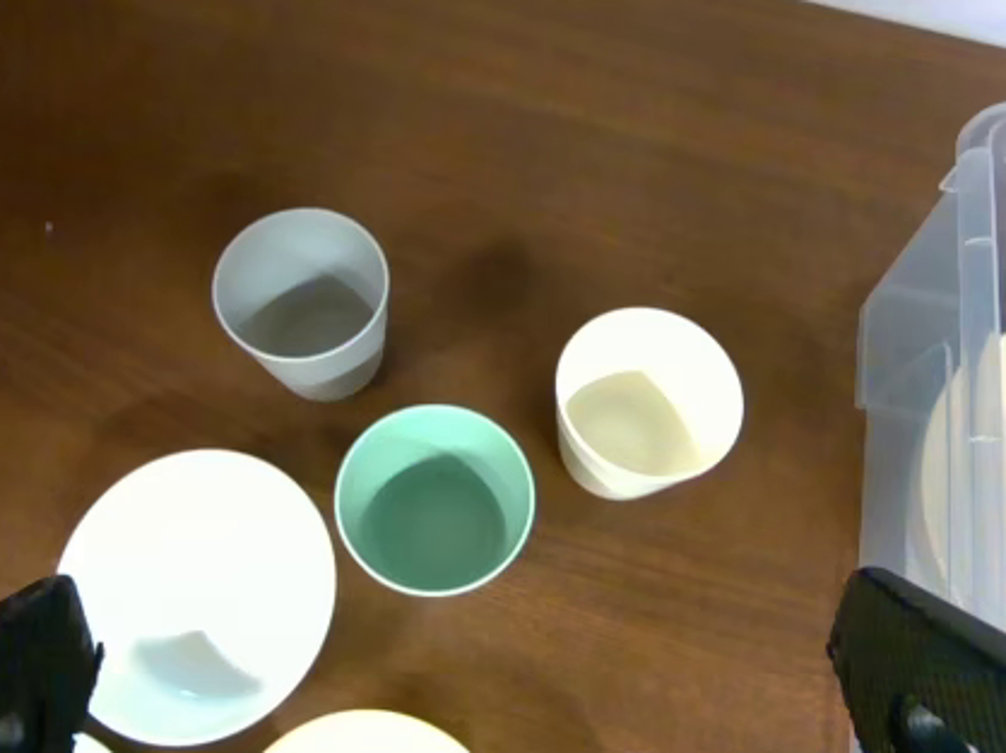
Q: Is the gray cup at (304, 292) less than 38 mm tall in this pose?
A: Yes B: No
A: B
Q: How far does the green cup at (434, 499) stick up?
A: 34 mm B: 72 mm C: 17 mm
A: B
